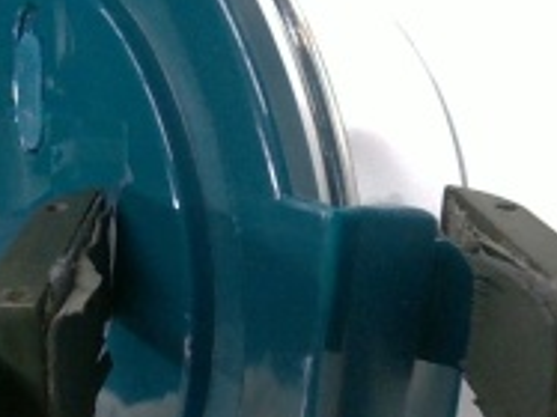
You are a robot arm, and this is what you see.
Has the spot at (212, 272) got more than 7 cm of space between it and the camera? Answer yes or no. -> yes
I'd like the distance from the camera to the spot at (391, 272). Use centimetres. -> 7.2 cm
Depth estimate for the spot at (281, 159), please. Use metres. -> 0.074 m
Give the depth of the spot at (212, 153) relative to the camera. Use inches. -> 3.2 in
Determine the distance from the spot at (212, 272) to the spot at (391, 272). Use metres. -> 0.024 m
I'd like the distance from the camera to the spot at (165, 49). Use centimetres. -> 8.6 cm
